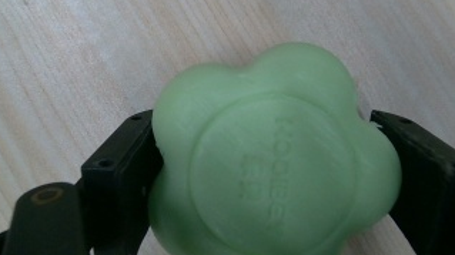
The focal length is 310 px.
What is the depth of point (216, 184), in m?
0.07
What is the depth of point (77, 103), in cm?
10.5
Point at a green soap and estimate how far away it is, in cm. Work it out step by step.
Position in the image: (278, 180)
Edges: (164, 159), (397, 159)
Size in the image = 397 - 164 = 233 px
Real size ≈ 5.0 cm
Distance from the camera = focal length * real size / size in the image = 310 * 5.0 / 233 = 6.7 cm
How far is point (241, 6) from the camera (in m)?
0.10
